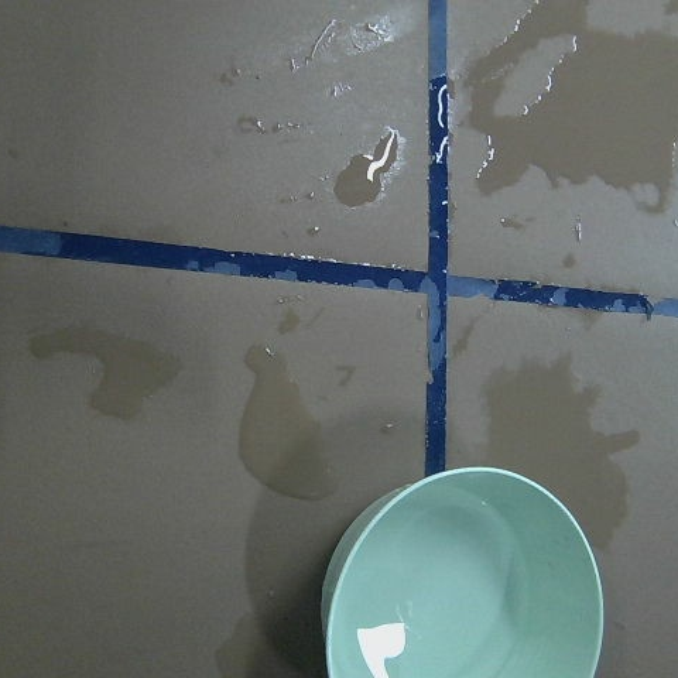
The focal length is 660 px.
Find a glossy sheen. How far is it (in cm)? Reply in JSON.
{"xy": [383, 650], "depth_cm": 27.7}
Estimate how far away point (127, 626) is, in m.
0.248
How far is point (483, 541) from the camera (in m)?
0.294
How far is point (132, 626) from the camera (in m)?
0.249
